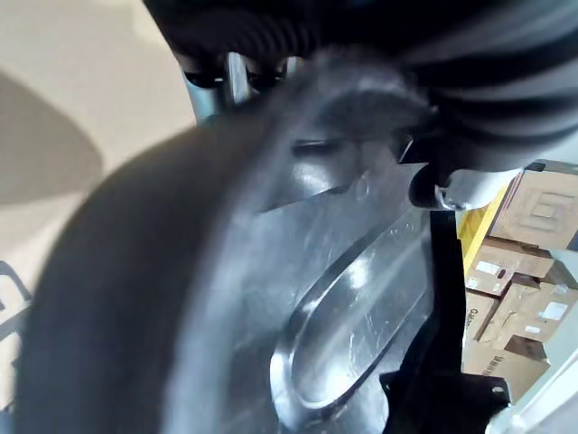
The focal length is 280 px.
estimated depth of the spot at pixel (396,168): 12.3 cm
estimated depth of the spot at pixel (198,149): 6.1 cm
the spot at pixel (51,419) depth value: 4.3 cm
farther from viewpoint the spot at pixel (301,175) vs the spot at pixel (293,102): the spot at pixel (301,175)
